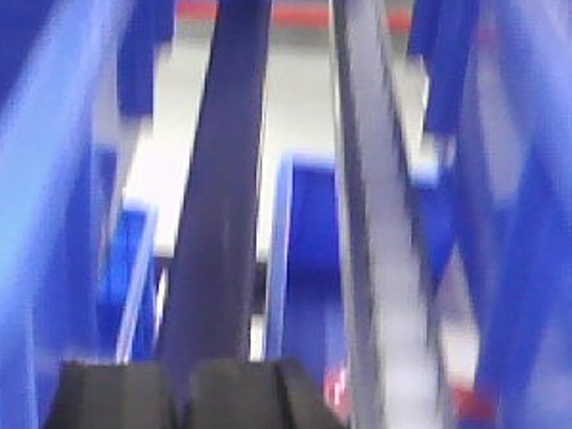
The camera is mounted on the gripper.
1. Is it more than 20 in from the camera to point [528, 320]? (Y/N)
N.
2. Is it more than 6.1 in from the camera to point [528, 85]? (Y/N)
Y.
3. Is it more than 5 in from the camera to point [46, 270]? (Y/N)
Y.
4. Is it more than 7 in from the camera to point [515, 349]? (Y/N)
Y.
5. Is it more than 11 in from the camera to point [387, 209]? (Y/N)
Y.
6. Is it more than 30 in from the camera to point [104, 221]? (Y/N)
N.
